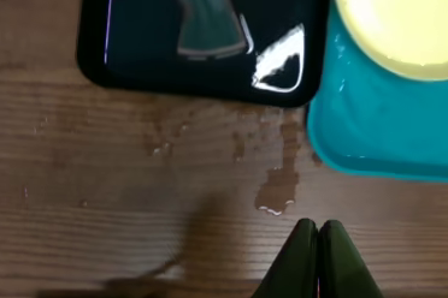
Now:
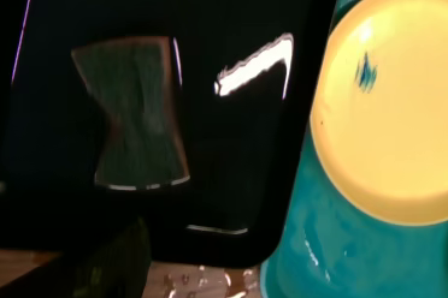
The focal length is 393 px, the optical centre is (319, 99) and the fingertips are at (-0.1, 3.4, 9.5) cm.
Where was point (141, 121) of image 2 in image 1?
[206, 1]
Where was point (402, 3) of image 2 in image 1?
out of view
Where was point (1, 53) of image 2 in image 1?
out of view
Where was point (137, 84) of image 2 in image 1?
out of view
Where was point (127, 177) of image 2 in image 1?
[200, 44]
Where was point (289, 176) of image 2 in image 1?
[323, 38]
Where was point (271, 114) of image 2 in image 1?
out of view
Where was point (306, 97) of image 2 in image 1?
out of view
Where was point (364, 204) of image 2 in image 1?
[389, 65]
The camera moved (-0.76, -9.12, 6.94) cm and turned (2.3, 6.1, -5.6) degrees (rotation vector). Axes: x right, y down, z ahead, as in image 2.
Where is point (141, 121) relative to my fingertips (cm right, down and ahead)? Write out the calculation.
In image 1: (206, 1)
Lens distortion: small
Corrected for the turn = (206, 1) rotated by (-2.3, -6.1, 5.6) degrees = (170, 2)
Parallax in y = 2 - 121 = -119 px
Pixels from centre = 2 - 99 = -97 px
Depth = (focal length * move down - pixels from centre * move ahead) / parallax = (393 * (-9.12) - (-97) * 6.94) / (-119) = (-3584.16 - (-673.18)) / (-119) = -2910.98 / (-119) = 24.5 cm
Right of the camera = (x - centre x) * depth / focal length = (141 - 319) * 24.5 / 393 = -11.1 cm
Down from the camera = (y - centre y) * depth / focal length = (121 - 99) * 24.5 / 393 = 1.4 cm
From the fingertips = (right, down, depth) - fingertips = (-11.1, 1.4, 24.5) - (-0.1, 3.4, 9.5) = (-11.0, -2.0, 15.0) cm
Between the fingers? no
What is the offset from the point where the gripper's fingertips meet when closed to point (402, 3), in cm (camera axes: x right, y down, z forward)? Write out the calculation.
In image 1: out of view, so can't triangulate
Depth by eye: about 29.4 cm
Right of the camera = (x - centre x) * depth / focal length = (402 - 319) * 29.4 / 393 = 6.2 cm
Down from the camera = (y - centre y) * depth / focal length = (3 - 99) * 29.4 / 393 = -7.2 cm
From the fingertips = (right, down, depth) - fingertips = (6.2, -7.2, 29.4) - (-0.1, 3.4, 9.5) = (6.3, -10.6, 19.9) cm
Between the fingers? no
